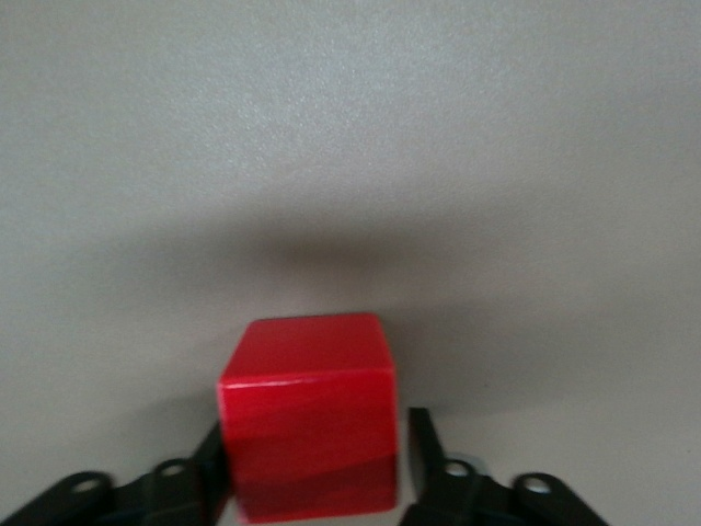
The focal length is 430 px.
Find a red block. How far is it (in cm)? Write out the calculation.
Location: (308, 391)
Opposite edges: (221, 423), (396, 412)
Apparent size = sqrt((396 - 221)^2 + (423 - 412)^2) = 175 px
True size ≈ 4.9 cm
Depth = focal length * true size / apparent size = 430 * 4.9 / 175 = 12.0 cm
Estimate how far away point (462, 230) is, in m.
0.16
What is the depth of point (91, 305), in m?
0.15
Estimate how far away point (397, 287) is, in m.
0.16
